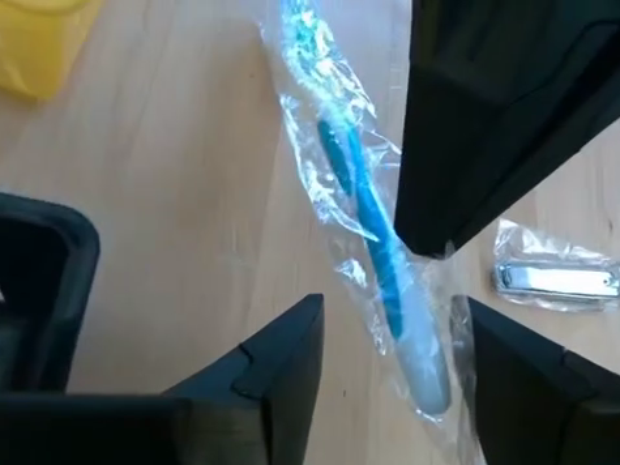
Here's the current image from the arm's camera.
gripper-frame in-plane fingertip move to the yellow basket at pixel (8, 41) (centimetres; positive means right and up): -8.7, +6.5
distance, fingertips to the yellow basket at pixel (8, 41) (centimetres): 10.9
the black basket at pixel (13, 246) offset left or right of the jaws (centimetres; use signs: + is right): -7.2
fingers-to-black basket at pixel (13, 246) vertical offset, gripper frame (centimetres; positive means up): +2.8
